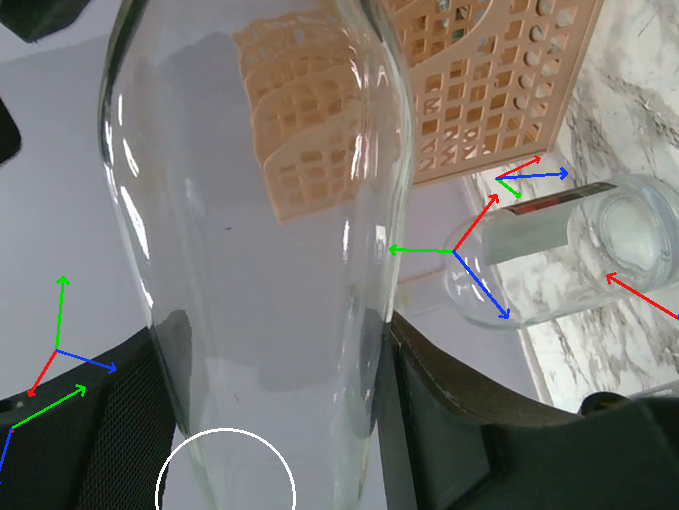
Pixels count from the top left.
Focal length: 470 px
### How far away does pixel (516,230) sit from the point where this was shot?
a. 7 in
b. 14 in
b

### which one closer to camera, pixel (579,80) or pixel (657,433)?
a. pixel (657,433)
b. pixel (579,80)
a

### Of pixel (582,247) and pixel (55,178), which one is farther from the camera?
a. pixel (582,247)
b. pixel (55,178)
b

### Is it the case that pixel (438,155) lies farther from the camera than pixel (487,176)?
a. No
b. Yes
a

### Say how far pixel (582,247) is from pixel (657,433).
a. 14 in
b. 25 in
a

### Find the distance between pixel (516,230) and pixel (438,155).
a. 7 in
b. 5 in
b

